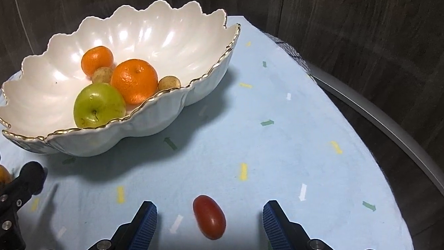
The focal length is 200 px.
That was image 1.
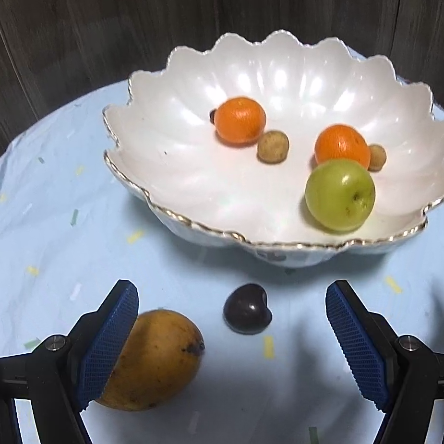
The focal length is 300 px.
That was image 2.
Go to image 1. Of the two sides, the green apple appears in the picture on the left.
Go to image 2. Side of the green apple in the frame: right.
